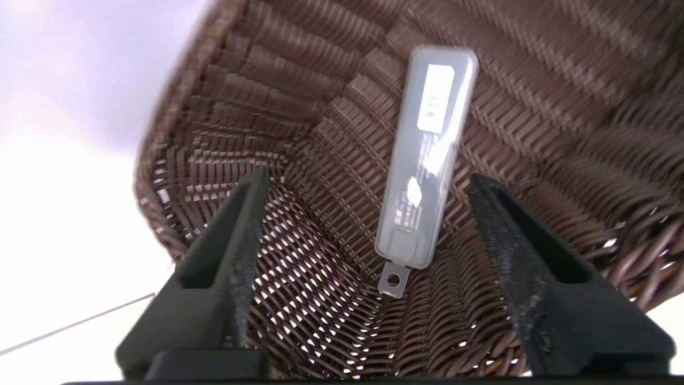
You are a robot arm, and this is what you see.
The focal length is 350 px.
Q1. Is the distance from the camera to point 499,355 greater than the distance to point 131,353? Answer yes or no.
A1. Yes.

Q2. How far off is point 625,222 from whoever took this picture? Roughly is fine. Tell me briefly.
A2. It's roughly 12 cm from the lens.

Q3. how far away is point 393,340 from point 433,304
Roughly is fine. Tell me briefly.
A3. ~3 cm

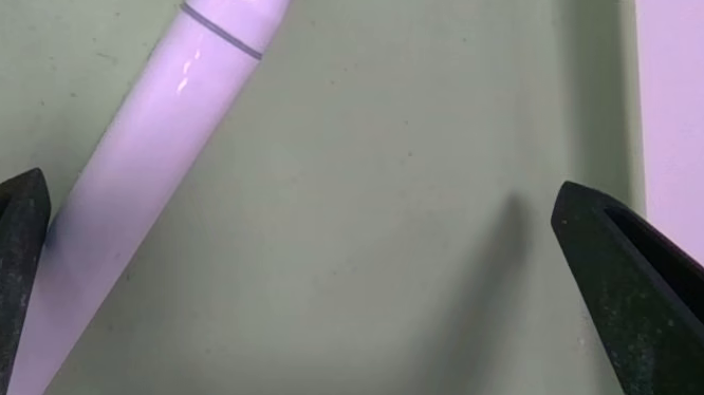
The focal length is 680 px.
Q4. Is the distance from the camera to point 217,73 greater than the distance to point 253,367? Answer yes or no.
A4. No.

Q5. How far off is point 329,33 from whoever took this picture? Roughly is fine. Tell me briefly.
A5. It's roughly 13 cm from the lens.

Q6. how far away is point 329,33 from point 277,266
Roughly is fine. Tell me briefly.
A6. ~5 cm

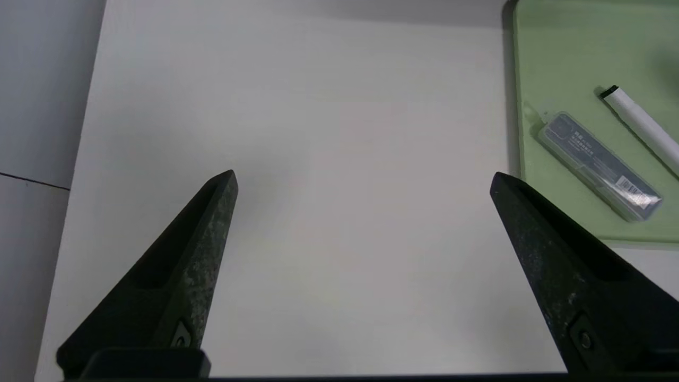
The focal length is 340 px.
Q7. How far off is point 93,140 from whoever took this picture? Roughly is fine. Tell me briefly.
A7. It's roughly 33 cm from the lens.

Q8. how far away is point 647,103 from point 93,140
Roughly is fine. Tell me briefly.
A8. ~56 cm

